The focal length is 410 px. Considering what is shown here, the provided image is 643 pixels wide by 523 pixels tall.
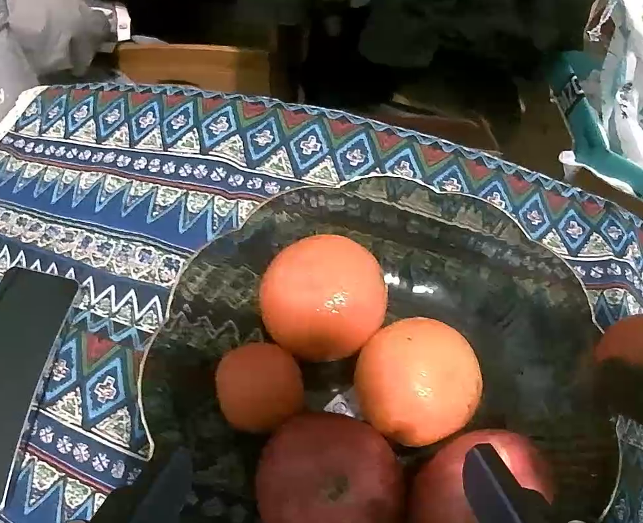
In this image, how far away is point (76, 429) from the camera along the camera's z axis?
0.188m

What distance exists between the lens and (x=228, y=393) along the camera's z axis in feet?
0.576

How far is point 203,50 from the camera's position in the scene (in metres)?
0.646

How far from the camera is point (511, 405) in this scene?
0.683 feet

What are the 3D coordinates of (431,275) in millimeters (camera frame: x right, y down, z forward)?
(70, 7, 254)

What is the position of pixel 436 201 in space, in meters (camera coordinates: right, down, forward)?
(0.070, -0.039, 0.243)

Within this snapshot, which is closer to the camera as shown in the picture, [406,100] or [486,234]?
[486,234]

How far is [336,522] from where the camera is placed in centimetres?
12.9

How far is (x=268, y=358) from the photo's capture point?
0.610ft

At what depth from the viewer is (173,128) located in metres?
0.297

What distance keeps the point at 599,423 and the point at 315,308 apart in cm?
16.3

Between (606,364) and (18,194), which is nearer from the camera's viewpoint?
(606,364)

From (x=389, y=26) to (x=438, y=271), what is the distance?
334 millimetres

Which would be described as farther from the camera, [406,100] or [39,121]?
[406,100]

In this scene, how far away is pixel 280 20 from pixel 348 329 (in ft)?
1.519

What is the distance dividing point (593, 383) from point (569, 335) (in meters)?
0.072

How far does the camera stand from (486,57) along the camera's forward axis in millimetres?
513

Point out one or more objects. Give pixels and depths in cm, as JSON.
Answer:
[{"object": "apple", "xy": [443, 510], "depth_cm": 12.7}]
